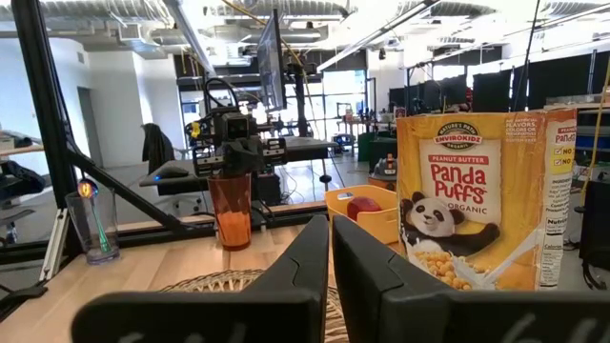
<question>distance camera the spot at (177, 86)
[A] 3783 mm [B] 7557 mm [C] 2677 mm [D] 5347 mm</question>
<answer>D</answer>
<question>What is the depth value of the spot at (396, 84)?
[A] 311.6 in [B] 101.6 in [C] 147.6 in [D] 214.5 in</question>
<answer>D</answer>
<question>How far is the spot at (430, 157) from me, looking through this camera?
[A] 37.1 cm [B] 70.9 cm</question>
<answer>A</answer>
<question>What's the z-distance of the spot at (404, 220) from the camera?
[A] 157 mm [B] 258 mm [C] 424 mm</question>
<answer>C</answer>
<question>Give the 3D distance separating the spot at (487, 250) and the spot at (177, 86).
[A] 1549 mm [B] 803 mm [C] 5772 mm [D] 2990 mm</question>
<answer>C</answer>
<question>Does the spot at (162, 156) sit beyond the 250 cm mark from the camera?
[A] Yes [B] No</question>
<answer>A</answer>
